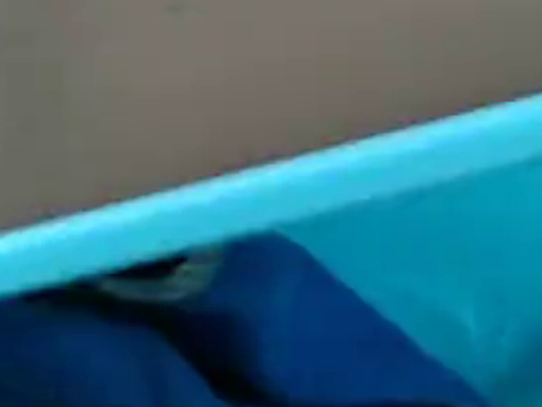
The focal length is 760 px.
How far would I have to move to get from the spot at 364,357 to the spot at 282,0 in a straight line, in m?
Answer:
0.069 meters
What's the depth to the spot at 364,357, in m?
Answer:
0.140 meters
How far into the scene is the spot at 282,0, counting from the camera, in m?
Answer:
0.149 meters
Straight-line distance, the spot at 359,396 to the spot at 323,24, in m?
Answer:
0.071 meters
